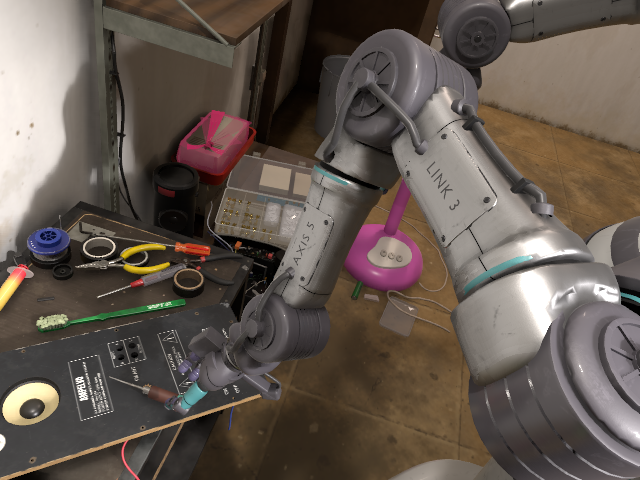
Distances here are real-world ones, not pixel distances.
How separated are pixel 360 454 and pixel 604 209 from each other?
5.239ft

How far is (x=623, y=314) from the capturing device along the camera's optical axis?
0.271 meters

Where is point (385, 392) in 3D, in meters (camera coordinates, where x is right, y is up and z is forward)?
(0.154, -0.359, 1.263)

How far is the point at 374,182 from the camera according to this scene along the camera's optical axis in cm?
42.0

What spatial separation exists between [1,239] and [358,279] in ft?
3.152

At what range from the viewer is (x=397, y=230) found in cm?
166.9

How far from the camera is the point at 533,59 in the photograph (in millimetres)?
2552

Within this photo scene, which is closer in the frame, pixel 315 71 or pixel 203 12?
pixel 203 12

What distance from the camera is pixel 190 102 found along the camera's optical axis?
4.177 ft

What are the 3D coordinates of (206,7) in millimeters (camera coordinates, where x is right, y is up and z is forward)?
(-168, 345, 796)

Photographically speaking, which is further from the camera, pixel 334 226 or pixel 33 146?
pixel 33 146

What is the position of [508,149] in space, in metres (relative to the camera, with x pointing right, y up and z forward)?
(0.844, 0.405, 2.404)

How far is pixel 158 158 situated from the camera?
3.923ft

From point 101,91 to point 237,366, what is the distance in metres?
0.539

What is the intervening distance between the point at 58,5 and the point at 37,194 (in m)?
0.269

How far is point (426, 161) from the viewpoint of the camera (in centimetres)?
35.7

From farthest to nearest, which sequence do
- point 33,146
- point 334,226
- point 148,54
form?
point 148,54 > point 33,146 > point 334,226

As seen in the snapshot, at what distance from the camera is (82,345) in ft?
2.095

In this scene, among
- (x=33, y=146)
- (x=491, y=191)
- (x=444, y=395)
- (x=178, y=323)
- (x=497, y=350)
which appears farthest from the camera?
(x=444, y=395)

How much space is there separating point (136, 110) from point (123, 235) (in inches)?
11.82

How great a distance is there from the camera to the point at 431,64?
372mm

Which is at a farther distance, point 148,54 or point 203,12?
point 148,54

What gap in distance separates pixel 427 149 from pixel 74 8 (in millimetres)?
622
